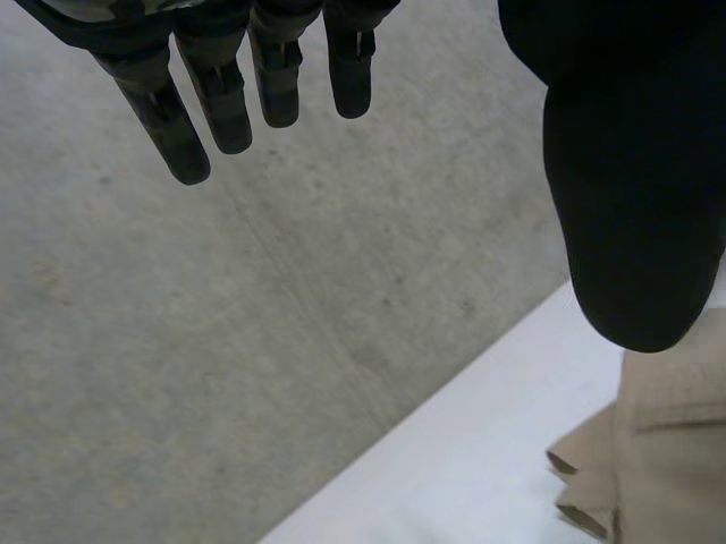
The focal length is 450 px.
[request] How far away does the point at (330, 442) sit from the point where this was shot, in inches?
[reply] 24 in
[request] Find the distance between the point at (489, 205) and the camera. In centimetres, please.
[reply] 75 cm
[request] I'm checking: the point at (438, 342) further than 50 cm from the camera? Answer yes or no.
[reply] yes
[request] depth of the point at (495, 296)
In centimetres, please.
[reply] 72 cm
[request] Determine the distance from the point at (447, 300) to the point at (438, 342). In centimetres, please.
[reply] 7 cm
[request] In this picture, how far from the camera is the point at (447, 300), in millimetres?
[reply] 693 mm
